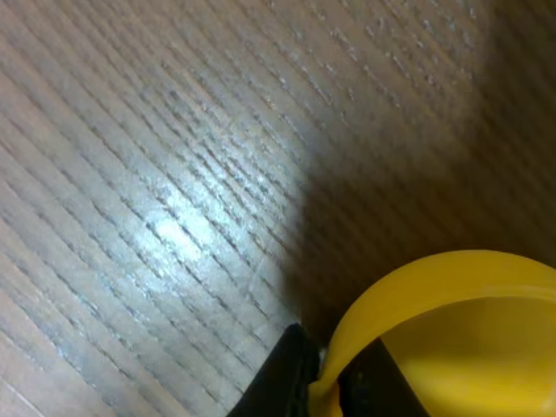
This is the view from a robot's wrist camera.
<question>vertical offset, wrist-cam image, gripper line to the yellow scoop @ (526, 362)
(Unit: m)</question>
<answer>Down: 0.006m</answer>
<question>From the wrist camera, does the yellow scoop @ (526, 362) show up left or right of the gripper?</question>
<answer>Right</answer>
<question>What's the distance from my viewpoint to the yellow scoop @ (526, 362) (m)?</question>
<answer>0.100m</answer>
